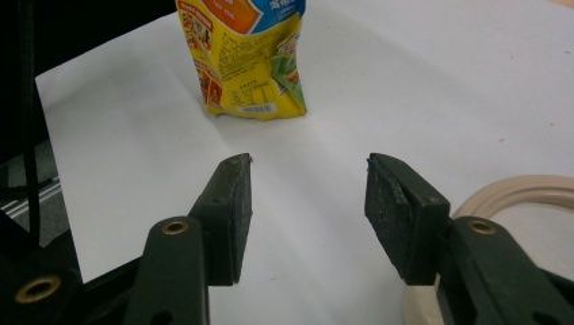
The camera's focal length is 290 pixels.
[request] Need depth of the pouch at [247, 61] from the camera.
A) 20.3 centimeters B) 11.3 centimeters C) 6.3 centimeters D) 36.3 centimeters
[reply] A
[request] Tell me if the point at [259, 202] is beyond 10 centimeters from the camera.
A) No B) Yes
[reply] B
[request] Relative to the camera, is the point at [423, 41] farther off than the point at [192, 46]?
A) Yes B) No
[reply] A
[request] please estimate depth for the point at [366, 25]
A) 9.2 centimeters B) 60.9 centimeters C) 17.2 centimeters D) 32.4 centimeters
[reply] D
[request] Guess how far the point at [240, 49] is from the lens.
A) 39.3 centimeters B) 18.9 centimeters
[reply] B
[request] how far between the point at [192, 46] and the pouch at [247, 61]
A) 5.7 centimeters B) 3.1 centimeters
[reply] A
